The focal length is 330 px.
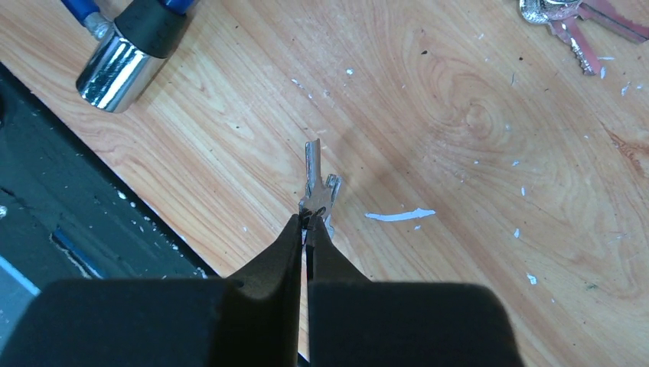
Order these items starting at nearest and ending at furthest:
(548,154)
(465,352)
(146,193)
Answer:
(465,352) → (548,154) → (146,193)

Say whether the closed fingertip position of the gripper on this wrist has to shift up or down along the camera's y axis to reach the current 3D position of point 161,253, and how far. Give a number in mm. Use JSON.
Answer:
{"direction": "down", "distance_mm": 26}

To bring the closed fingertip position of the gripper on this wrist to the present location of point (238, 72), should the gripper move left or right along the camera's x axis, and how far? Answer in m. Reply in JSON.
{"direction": "left", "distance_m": 0.034}

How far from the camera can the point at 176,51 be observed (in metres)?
0.162

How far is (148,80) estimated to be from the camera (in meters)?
0.161

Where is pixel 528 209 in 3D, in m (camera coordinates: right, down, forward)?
(0.095, 0.013, 0.150)

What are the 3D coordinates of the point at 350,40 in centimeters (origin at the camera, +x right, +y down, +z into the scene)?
(1.3, -6.2, 14.4)

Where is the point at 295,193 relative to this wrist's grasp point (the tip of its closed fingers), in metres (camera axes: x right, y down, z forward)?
(-0.007, -0.013, 0.024)

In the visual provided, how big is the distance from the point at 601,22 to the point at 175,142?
0.197m

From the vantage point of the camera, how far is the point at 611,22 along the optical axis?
4.78 inches

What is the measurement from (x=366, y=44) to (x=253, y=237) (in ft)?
0.385

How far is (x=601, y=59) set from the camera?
0.127m

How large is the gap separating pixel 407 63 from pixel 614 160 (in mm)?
96

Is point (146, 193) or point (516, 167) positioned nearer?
point (516, 167)

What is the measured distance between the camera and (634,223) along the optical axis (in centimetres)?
14.2

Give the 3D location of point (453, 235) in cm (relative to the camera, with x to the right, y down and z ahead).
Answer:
(6.5, 2.6, 16.1)

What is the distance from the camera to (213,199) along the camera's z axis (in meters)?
0.185

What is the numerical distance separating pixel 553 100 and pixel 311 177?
10.8cm

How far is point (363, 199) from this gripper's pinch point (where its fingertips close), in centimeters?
3.4

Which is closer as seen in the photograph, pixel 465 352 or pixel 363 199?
pixel 465 352

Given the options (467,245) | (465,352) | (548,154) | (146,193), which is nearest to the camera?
(465,352)

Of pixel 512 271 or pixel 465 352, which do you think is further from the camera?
pixel 512 271

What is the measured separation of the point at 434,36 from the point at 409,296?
13.1cm

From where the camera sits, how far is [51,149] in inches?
7.84

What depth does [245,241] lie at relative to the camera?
0.190 m

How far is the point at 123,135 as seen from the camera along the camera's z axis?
0.185 m

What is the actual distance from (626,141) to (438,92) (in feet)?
0.255
